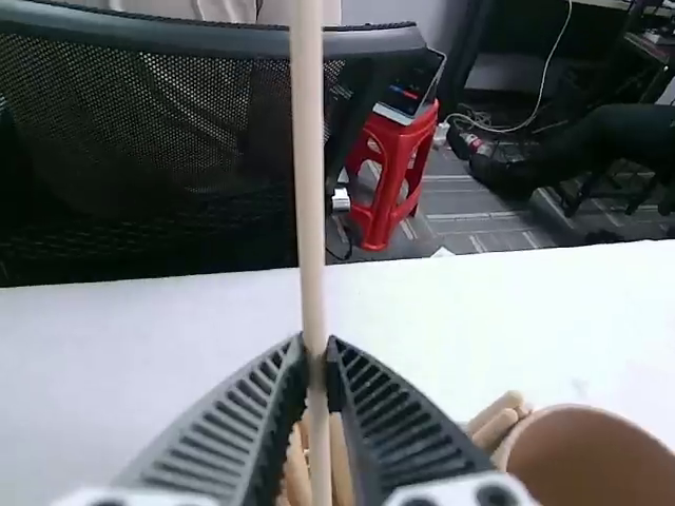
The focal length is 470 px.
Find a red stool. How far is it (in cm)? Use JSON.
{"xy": [399, 142], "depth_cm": 132.4}
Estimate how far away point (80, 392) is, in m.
0.330
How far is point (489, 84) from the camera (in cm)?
222.7
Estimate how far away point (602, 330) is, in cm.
46.7
